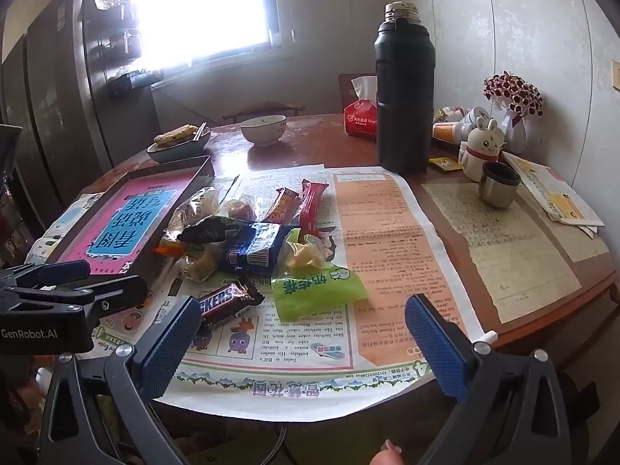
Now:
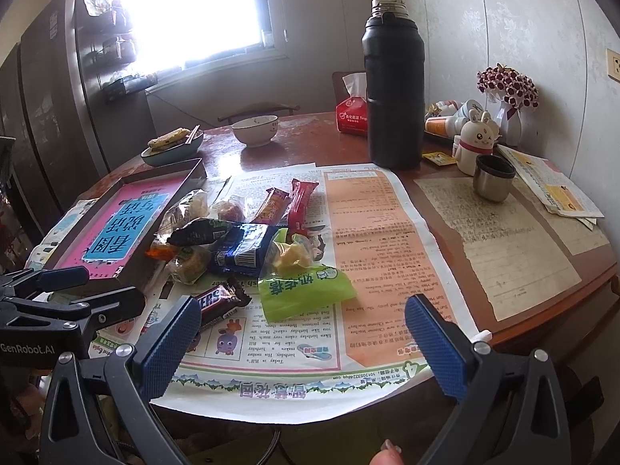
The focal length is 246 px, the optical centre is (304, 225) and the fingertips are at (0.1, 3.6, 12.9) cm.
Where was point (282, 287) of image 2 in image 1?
[295, 286]
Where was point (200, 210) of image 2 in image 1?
[210, 207]
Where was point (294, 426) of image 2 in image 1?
[306, 424]
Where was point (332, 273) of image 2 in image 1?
[345, 274]
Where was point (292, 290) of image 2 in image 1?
[305, 289]
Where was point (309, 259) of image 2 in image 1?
[322, 259]
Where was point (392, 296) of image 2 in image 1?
[401, 298]
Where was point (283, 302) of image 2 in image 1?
[296, 302]
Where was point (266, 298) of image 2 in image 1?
[279, 297]
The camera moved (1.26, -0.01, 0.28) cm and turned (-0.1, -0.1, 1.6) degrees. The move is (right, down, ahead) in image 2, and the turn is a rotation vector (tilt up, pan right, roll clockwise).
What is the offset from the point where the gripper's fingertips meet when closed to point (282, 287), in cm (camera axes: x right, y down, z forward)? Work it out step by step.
Match in image 1: (295, 286)
Lens distortion: small
With the camera's turn undone = (295, 286) rotated by (0.1, 0.1, -1.6) degrees = (297, 286)
Disparity in x = 297 - 282 = 15 px
Pixels from centre = 297 - 304 = -7 px
Depth = (focal length * move right - pixels from centre * move ahead) / disparity = (246 * 1.26 - (-7) * 0.28) / 15 = (309.96 - (-1.96)) / 15 = 311.92 / 15 = 20.8 cm
Right of the camera ≈ -1.9 cm
Down from the camera ≈ 5.4 cm
From the fingertips = (right, down, depth) - fingertips = (-1.9, 5.4, 20.8) - (0.1, 3.6, 12.9) = (-2.0, 1.8, 7.9) cm
Between the fingers? no
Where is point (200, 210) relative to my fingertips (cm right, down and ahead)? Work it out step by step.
Match in image 1: (210, 207)
Lens distortion: too large to triangulate
Depth by eye ≈ 26.3 cm
Right of the camera ≈ -11.9 cm
Down from the camera ≈ -1.8 cm
From the fingertips = (right, down, depth) - fingertips = (-11.9, -1.8, 26.3) - (0.1, 3.6, 12.9) = (-12.0, -5.4, 13.4) cm
Between the fingers? no
